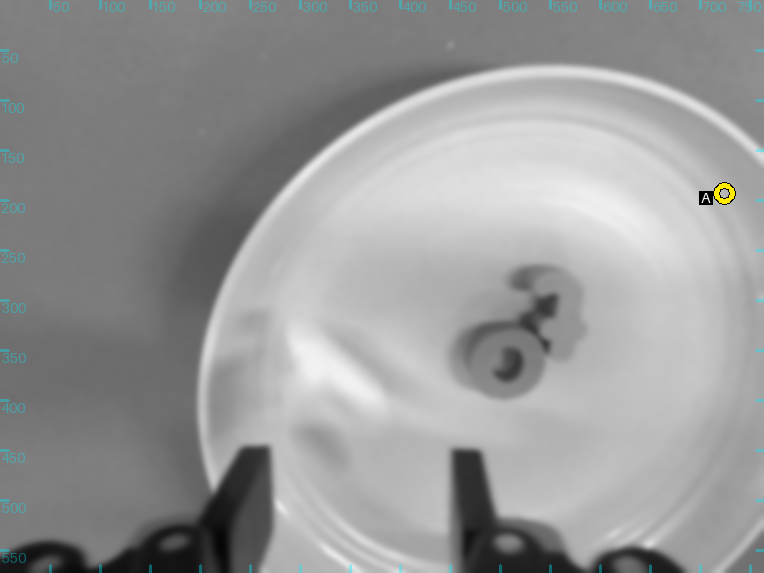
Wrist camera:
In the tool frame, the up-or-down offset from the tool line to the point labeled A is 3 inches up.
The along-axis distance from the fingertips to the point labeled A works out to 2 inches.
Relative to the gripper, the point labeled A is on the right.
